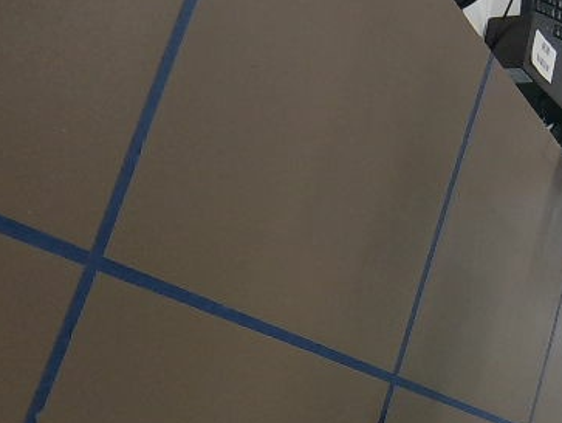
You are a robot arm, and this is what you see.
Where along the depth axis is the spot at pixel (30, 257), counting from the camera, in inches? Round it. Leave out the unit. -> 18
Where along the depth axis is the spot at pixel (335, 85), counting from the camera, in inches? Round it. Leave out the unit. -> 25
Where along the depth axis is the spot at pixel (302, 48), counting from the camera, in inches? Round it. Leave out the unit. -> 24
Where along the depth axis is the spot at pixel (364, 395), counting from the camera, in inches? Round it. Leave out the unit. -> 28
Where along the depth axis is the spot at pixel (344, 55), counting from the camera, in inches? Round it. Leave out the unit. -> 25
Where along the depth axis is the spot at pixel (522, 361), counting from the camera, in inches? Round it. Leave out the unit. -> 39
